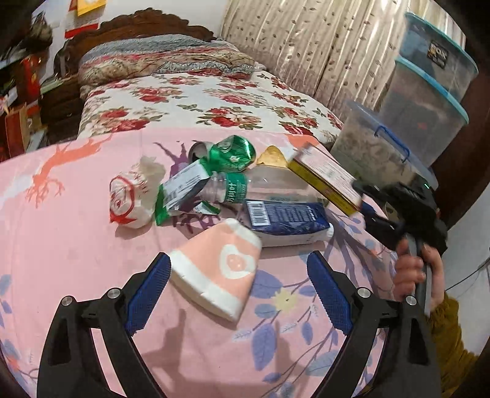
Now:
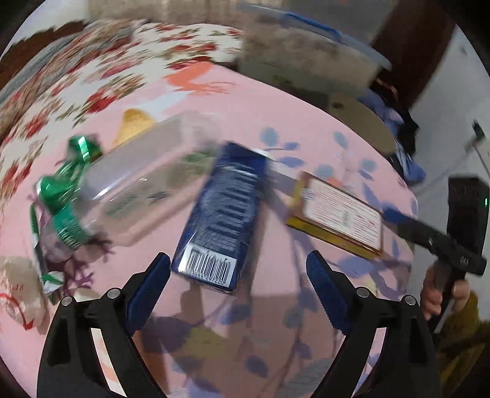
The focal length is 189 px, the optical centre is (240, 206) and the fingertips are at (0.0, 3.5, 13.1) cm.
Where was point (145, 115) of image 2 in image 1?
[283, 157]
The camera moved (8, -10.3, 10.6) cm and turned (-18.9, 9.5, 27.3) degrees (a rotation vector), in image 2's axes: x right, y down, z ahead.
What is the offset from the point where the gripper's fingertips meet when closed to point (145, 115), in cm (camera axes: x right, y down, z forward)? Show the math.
Same point in image 1: (283, 157)
Lens distortion: too large to triangulate
Depth ≈ 22.2 cm
Right of the camera ≈ -13.6 cm
Down from the camera ≈ -12.9 cm
Offset = (right, down, depth) − fingertips = (-13.6, -12.9, 22.2) − (0.0, 3.5, 13.1) = (-13.6, -16.4, 9.1) cm
Is that point where the fingertips would close? no
